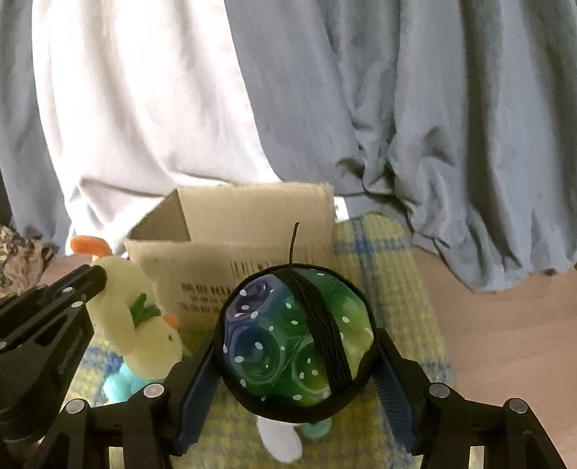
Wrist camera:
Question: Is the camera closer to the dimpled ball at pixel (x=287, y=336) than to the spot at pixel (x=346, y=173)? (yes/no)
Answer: Yes

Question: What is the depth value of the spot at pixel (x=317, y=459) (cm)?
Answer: 21.1 cm

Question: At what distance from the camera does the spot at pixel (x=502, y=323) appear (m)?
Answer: 0.323 m

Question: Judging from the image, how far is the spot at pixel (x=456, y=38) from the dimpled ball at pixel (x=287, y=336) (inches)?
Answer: 20.7 in

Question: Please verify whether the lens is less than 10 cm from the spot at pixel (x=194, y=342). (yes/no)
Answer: No

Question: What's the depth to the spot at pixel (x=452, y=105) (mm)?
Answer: 408 mm

